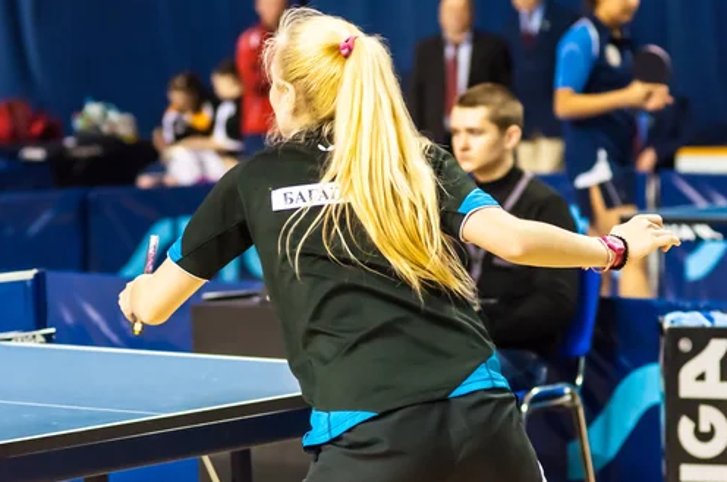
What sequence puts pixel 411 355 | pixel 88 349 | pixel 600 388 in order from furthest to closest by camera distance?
pixel 600 388 > pixel 88 349 > pixel 411 355

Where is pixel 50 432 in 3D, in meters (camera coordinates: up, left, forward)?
(-0.34, 0.55, 4.78)

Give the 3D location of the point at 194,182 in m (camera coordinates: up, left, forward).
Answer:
(0.36, 1.04, 16.71)

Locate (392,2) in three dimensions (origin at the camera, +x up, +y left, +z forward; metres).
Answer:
(1.90, -0.23, 21.66)

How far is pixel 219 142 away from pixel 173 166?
0.45 meters

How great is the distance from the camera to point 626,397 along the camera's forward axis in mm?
7675

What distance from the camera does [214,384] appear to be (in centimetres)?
563

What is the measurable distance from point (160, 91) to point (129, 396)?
61.9ft

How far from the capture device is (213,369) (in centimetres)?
599

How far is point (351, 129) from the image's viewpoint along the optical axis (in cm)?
440

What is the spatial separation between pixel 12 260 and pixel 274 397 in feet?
27.2

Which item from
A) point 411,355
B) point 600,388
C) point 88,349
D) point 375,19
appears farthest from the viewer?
point 375,19

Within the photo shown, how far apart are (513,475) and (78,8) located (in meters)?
20.3

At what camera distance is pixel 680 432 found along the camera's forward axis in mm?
6513

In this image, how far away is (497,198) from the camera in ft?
24.8

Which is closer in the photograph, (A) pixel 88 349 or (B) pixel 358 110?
(B) pixel 358 110

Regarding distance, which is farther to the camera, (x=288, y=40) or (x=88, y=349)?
(x=88, y=349)

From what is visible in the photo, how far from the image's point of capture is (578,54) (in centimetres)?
1045

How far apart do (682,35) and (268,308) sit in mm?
12146

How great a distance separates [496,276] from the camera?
746cm

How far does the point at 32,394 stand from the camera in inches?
218

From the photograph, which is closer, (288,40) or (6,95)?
(288,40)

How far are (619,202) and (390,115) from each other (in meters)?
6.33
